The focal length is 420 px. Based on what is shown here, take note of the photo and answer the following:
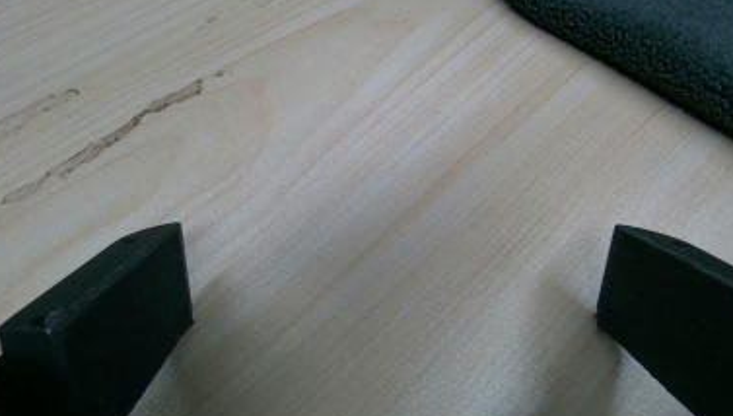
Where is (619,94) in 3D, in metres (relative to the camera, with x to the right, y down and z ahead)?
(0.076, -0.034, 0.129)

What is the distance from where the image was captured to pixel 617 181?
4.52 inches

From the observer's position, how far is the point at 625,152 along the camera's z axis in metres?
0.119

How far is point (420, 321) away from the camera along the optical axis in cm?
9.6

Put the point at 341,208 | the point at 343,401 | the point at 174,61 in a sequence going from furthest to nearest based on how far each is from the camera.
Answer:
the point at 174,61 → the point at 341,208 → the point at 343,401

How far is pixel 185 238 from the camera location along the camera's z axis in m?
0.104

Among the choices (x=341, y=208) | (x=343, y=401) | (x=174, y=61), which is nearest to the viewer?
(x=343, y=401)

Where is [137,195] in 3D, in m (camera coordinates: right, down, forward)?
(-0.061, -0.003, 0.109)

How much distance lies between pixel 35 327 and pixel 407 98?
0.104m

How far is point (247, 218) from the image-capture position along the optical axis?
107 mm

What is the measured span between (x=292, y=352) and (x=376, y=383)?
0.019 m

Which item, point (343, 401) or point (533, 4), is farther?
point (533, 4)

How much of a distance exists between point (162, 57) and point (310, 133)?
0.057m

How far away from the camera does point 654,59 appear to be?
126 mm

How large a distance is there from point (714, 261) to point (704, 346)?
0.044 ft

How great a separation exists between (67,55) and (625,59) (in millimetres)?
176

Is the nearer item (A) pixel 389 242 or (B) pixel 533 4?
(A) pixel 389 242

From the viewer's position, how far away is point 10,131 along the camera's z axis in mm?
117

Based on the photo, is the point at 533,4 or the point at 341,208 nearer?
the point at 341,208

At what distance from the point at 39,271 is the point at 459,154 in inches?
4.37

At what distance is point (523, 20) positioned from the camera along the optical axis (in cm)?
14.3

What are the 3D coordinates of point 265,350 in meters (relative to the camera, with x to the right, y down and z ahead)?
(-0.022, 0.032, 0.092)

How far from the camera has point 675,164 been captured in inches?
4.64
